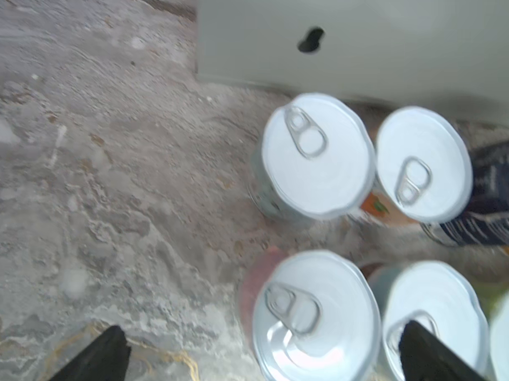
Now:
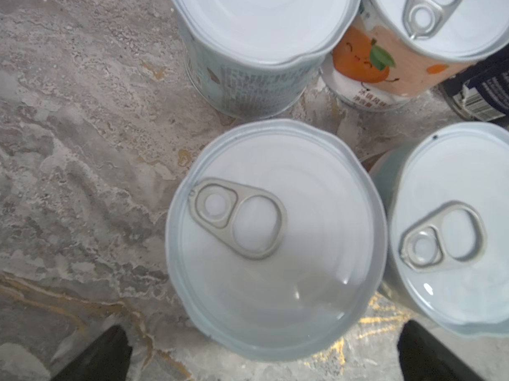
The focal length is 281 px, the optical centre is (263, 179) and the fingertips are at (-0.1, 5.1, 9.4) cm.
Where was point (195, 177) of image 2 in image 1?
[270, 281]
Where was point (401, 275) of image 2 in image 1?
[387, 356]
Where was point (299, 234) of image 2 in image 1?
[328, 324]
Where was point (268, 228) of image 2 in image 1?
[310, 318]
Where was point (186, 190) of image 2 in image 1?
[264, 288]
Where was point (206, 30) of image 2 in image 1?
[281, 187]
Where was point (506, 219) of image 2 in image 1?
[452, 326]
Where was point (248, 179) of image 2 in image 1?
[303, 290]
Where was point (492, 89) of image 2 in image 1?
[449, 228]
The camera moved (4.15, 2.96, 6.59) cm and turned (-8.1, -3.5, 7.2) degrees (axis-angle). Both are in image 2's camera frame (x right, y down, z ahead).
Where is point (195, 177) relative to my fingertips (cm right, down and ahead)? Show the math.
Match in image 1: (270, 281)
Lens distortion: small
Without the rotation = (270, 281) rotated by (8.1, 3.5, -7.2) degrees = (296, 236)
Disparity in x = 296 - 195 = 101 px
Pixels from centre = 296 - 263 = 33 px
Depth = (focal length * move right - pixels from centre * move ahead) / disparity = (281 * 4.15 - 33 * 6.59) / 101 = (1166.15 - 217.47) / 101 = 948.68 / 101 = 9.4 cm
Right of the camera = (x - centre x) * depth / focal length = (195 - 263) * 9.4 / 281 = -2.3 cm
Down from the camera = (y - centre y) * depth / focal length = (177 - 179) * 9.4 / 281 = -0.1 cm
From the fingertips = (right, down, depth) - fingertips = (-2.3, -0.1, 9.4) - (-0.1, 5.1, 9.4) = (-2.2, -5.2, 0.0) cm
If I closed now, would that point be between the fingertips? no
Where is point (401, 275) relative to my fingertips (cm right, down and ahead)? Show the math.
Match in image 1: (387, 356)
Lens distortion: small, but non-square pixels can throw off triangulation
Estimated depth ≈ 9.9 cm
Right of the camera ≈ 4.9 cm
Down from the camera ≈ 3.2 cm
From the fingertips = (right, down, depth) - fingertips = (4.9, 3.2, 9.9) - (-0.1, 5.1, 9.4) = (5.0, -1.9, 0.5) cm
If I closed now, would that point be between the fingertips? maybe
